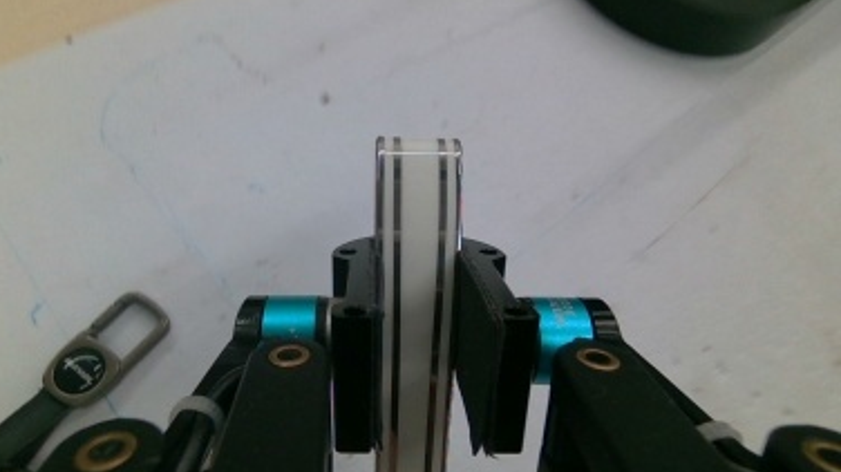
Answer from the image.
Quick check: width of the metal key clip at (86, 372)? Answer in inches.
approximately 0.8 inches
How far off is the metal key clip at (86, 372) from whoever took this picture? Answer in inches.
approximately 6.3 inches
